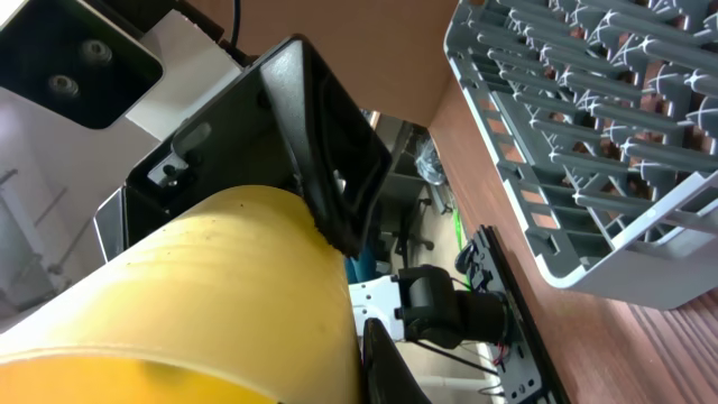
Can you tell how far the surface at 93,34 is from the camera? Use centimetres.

12.4 centimeters

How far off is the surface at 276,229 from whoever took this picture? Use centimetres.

9.0 centimeters

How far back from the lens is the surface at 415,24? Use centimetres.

71.7 centimeters

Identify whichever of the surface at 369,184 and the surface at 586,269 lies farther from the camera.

the surface at 586,269

